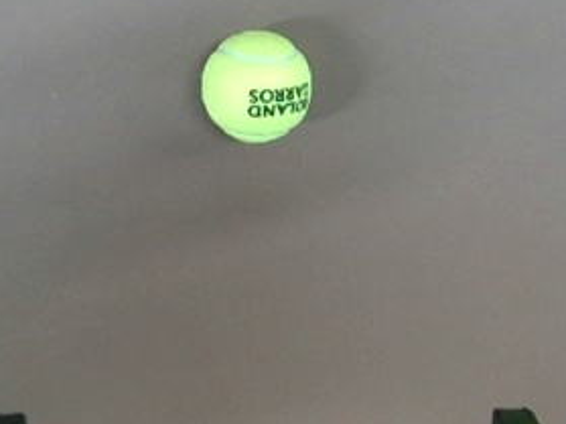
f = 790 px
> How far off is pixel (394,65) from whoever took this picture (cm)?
50.9 cm
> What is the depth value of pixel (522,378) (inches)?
23.6 in
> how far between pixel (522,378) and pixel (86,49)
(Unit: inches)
15.6 in
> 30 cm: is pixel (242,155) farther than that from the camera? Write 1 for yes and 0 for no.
1
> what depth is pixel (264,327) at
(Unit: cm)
58.6 cm
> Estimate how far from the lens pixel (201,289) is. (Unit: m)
0.575 m
